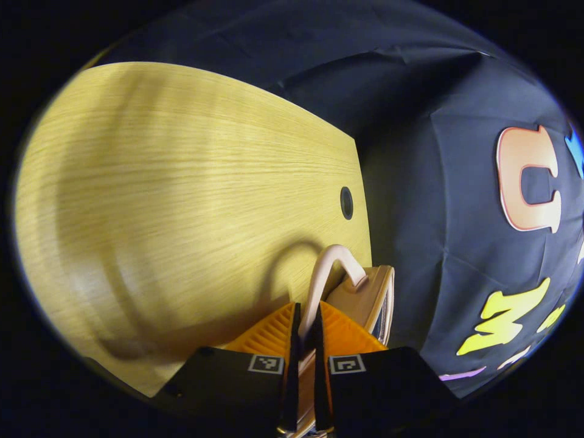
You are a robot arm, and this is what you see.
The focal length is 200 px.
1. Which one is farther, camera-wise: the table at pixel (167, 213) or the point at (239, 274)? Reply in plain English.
The farther one is the point at (239, 274).
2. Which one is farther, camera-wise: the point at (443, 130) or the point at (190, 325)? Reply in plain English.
The farther one is the point at (443, 130).
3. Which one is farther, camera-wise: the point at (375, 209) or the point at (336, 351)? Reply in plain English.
The farther one is the point at (375, 209).
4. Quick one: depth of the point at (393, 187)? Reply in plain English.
Roughly 35.5 centimetres from the viewpoint.
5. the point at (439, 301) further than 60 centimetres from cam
nope
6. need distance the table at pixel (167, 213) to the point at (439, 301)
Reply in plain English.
The distance is about 54.4 centimetres.
